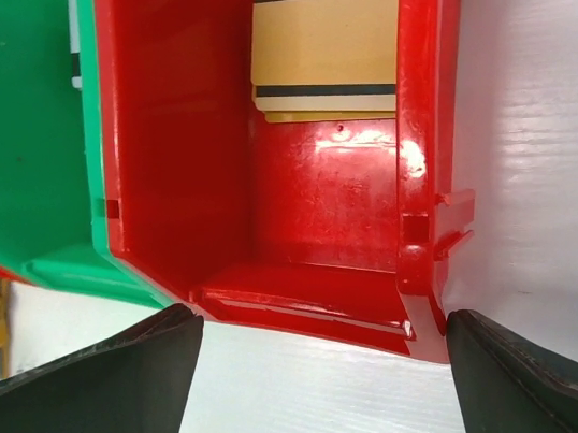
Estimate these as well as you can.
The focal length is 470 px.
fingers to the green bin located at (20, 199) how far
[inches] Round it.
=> about 7 in
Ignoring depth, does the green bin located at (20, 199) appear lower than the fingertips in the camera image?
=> no
